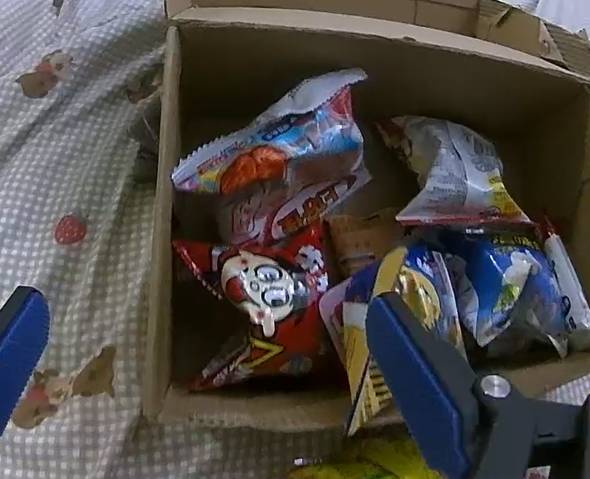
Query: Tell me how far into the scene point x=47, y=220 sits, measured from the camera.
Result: 26.1 centimeters.
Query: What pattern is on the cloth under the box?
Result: It has a small grey and white check with bears and a strawberry printed on it.
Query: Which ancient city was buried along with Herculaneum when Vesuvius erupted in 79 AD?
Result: Pompeii
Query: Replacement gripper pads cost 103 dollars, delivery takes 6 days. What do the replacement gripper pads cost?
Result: 103 dollars
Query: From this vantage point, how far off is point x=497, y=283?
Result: 24.6 centimeters.
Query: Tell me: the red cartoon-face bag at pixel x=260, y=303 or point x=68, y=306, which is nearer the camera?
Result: The red cartoon-face bag at pixel x=260, y=303.
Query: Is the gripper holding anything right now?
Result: It doesn't look like it's gripping anything; the jaws are wide open, with one in front of a blue and yellow packet.
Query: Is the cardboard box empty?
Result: No, it has snack packs in it.
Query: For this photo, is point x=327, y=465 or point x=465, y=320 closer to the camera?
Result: Point x=327, y=465.
